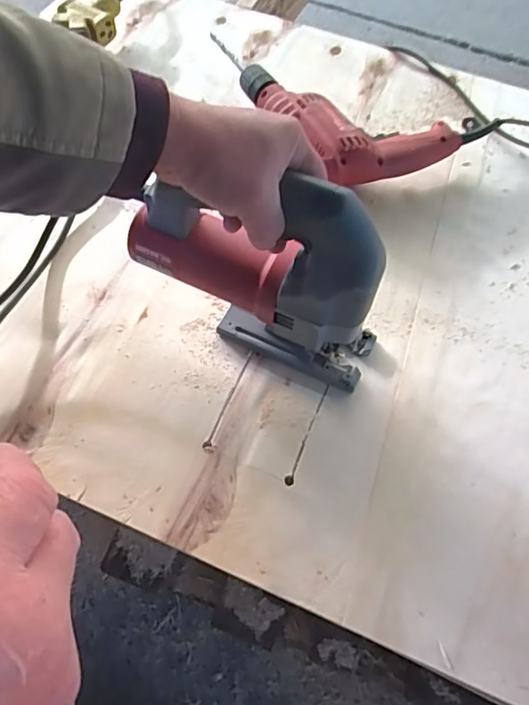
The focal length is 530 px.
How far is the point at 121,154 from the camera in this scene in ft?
1.040

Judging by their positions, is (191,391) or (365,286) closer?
(365,286)

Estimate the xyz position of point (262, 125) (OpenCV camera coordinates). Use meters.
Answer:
(-0.002, -0.156, 0.361)

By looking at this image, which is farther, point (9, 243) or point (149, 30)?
point (149, 30)

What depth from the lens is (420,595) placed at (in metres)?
0.441

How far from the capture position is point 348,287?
1.337ft

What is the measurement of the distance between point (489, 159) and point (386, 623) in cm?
60.7

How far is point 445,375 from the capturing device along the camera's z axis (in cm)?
54.7

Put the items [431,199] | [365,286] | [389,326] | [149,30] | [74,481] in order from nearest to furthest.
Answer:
[365,286], [74,481], [389,326], [431,199], [149,30]

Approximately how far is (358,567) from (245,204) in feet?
1.027

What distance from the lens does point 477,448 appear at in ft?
1.665

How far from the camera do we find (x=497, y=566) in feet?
1.496

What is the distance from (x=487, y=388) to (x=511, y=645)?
0.765 feet

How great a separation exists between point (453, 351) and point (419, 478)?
0.497 feet

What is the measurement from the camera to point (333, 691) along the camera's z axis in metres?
0.614

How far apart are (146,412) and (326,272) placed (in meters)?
0.222

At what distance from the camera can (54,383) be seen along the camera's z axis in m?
0.513

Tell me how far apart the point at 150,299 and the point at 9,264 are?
162 mm

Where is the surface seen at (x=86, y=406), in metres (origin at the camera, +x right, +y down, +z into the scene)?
(-0.169, 0.051, 0.500)

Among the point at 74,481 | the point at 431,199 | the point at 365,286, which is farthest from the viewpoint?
the point at 431,199

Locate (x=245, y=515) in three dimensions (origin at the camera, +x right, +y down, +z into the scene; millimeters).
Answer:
(-17, 145, 465)

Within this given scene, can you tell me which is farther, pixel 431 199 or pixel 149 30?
pixel 149 30

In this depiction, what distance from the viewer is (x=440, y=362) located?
55.4 centimetres
